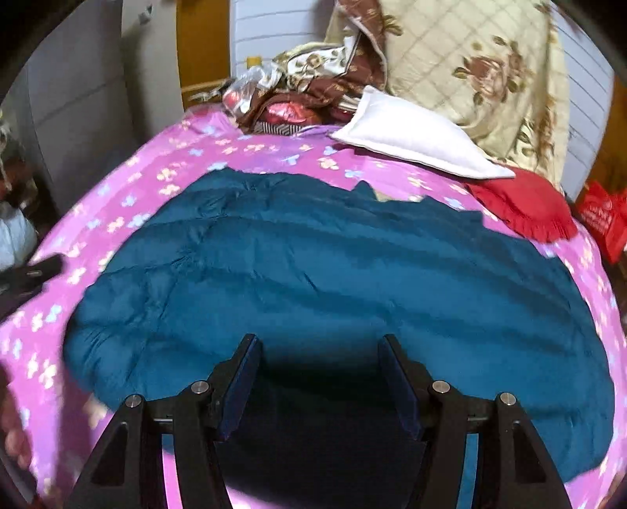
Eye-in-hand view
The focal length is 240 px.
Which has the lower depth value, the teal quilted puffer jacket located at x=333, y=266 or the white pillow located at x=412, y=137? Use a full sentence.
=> In this photo, of the teal quilted puffer jacket located at x=333, y=266 and the white pillow located at x=412, y=137, the one closer to the camera is the teal quilted puffer jacket.
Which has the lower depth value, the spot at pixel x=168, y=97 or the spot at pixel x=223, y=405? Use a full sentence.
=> In this photo, of the spot at pixel x=168, y=97 and the spot at pixel x=223, y=405, the one closer to the camera is the spot at pixel x=223, y=405.
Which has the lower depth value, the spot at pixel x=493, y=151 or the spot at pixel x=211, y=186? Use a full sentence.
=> In this photo, of the spot at pixel x=493, y=151 and the spot at pixel x=211, y=186, the one closer to the camera is the spot at pixel x=211, y=186.
